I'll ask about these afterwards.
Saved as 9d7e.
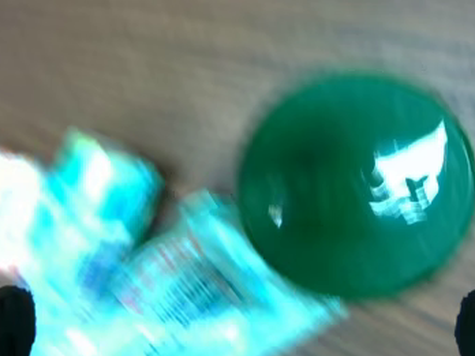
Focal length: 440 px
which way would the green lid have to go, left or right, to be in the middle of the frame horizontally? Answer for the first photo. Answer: left
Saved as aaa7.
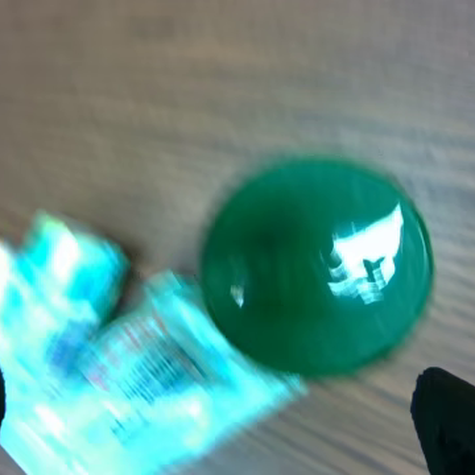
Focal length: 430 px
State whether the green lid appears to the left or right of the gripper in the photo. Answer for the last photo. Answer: right
